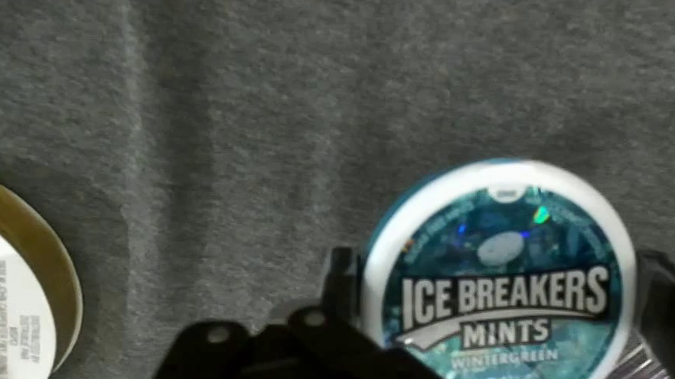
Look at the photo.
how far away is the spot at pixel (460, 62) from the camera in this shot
17.9 centimeters
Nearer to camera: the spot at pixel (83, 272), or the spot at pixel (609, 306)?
The spot at pixel (609, 306)
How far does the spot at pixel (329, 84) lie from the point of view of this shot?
18.8 centimeters
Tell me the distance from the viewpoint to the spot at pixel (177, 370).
10.4 centimeters
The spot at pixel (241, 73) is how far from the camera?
19.1 centimeters
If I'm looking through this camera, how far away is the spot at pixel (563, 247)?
14.5 centimeters
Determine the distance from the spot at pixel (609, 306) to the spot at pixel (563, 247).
2.2 centimeters
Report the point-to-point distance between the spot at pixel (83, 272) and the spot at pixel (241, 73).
9.7 centimeters
